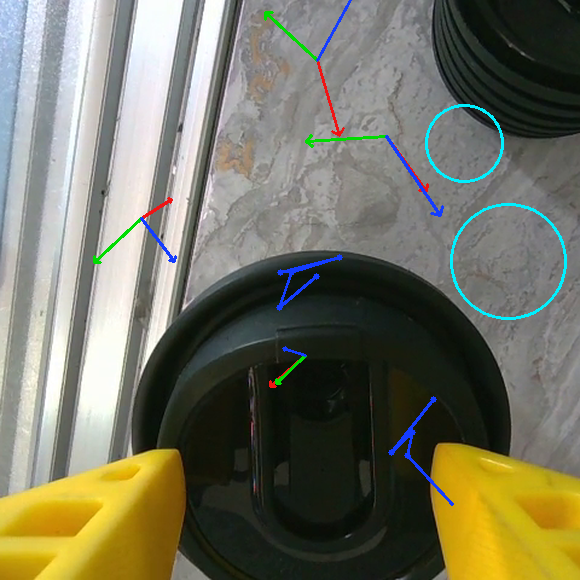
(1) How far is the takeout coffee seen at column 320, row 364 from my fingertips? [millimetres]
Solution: 21
